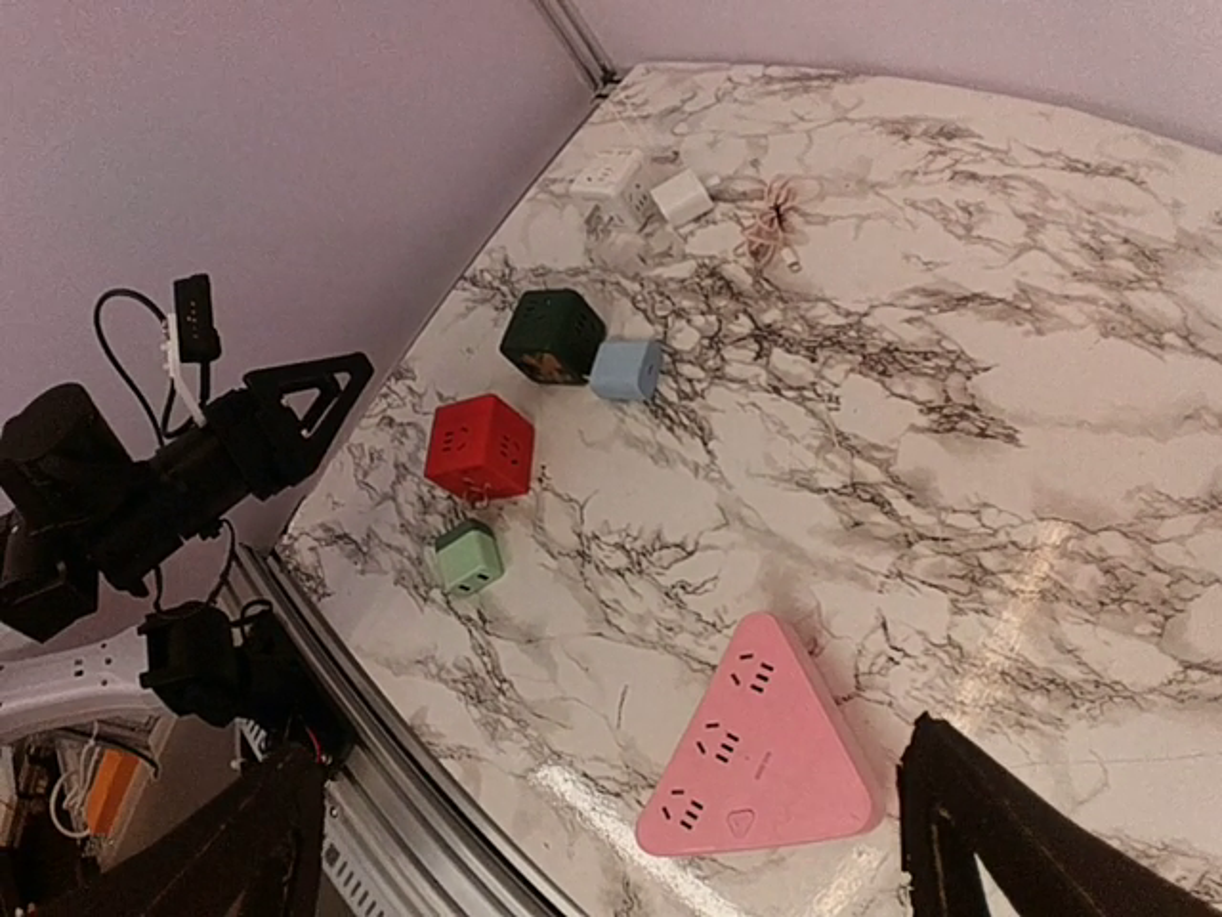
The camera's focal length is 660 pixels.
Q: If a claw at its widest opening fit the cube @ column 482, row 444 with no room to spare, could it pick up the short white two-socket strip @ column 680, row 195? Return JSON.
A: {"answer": "yes"}
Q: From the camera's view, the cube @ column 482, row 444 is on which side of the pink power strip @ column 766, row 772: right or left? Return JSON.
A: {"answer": "left"}
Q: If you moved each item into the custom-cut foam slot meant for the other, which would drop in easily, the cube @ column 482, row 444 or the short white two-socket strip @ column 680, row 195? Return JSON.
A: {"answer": "the short white two-socket strip"}
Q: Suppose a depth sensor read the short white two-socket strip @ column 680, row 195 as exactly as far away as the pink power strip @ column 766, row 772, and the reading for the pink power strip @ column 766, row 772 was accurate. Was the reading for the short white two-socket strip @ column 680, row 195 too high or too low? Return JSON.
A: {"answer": "too low"}
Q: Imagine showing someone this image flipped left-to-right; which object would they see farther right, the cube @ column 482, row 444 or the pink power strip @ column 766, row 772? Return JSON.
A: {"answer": "the cube"}
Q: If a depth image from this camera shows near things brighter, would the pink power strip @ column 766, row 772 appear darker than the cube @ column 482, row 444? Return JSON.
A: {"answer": "no"}
